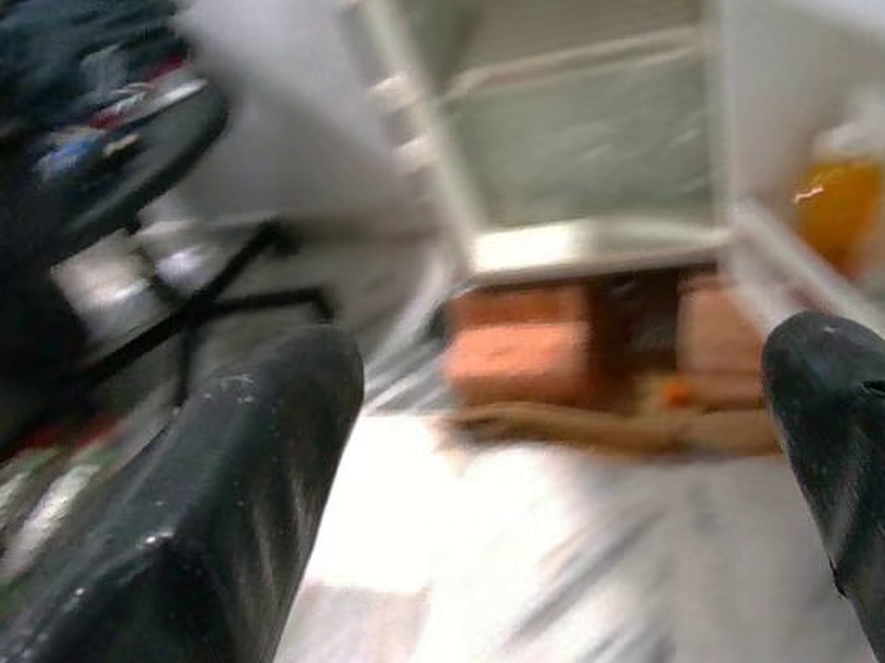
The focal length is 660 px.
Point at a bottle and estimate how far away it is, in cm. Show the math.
Position in the image: (840, 191)
Opposite edges: (817, 251), (864, 130)
Size in the image = √((864 − 817)² + (251 − 130)²) = 130 px
Actual size ≈ 11.1 cm
Depth = focal length × actual size / size in the image = 660 × 11.1 / 130 = 56.4 cm
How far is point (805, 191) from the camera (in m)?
0.585
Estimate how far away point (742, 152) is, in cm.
59.4
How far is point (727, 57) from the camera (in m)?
0.535
